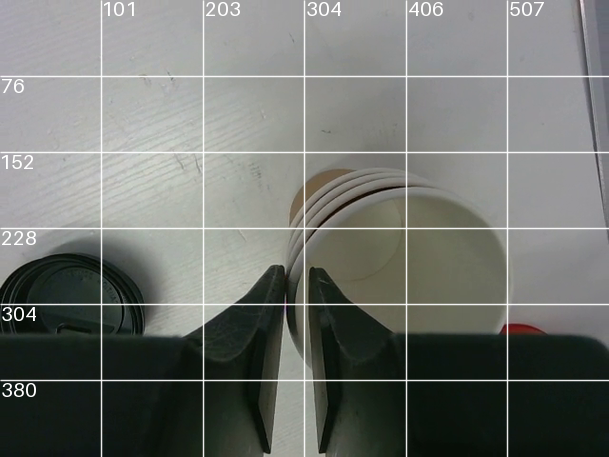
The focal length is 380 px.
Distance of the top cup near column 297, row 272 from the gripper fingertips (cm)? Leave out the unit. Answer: 1.2
